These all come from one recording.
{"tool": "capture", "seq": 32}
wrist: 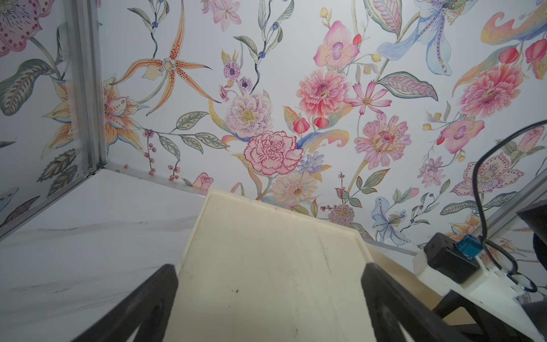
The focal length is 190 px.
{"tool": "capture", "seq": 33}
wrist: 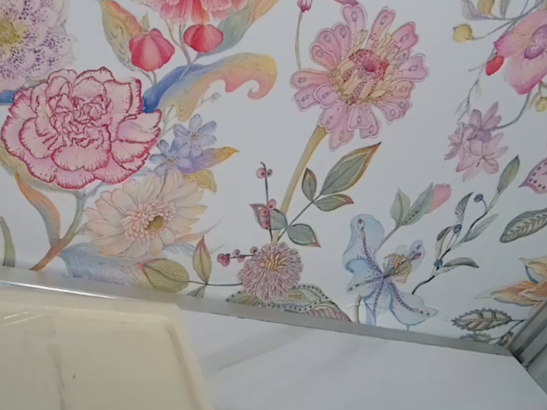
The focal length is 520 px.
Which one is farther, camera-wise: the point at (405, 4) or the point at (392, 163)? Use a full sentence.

Out of the point at (405, 4) and the point at (392, 163), the one further from the camera is the point at (392, 163).

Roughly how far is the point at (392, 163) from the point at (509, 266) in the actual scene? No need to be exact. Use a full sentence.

Between the point at (392, 163) and the point at (509, 266), the distance is 11 inches.

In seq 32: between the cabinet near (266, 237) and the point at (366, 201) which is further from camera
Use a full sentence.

Comparing the point at (366, 201) and the cabinet near (266, 237), the more distant object is the point at (366, 201).

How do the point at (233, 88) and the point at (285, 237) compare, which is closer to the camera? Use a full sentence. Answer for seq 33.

Between the point at (285, 237) and the point at (233, 88), the nearer to the camera turns out to be the point at (233, 88).

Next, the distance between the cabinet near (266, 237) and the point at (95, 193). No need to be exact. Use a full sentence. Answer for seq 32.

A string stretched from the cabinet near (266, 237) to the point at (95, 193) would measure 17 inches.

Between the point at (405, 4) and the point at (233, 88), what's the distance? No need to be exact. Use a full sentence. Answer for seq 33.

The direct distance between the point at (405, 4) and the point at (233, 88) works out to 7 inches.

